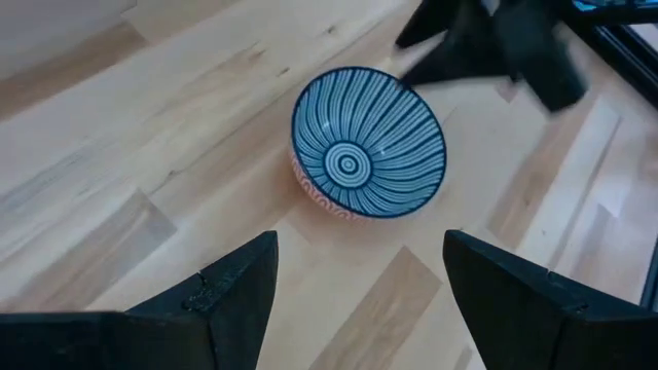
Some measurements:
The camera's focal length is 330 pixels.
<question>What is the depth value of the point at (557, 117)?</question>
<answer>approximately 0.411 m</answer>
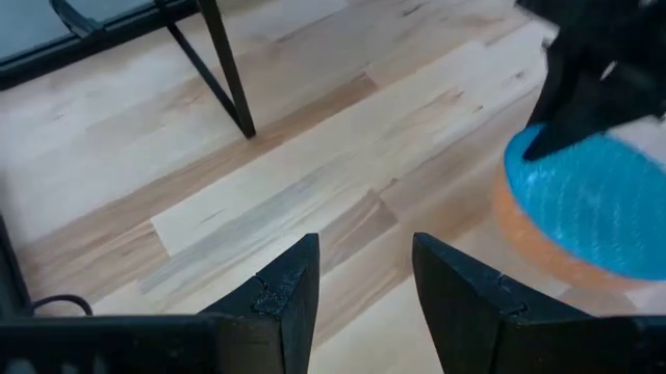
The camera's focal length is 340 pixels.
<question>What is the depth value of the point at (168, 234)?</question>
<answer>approximately 0.302 m</answer>
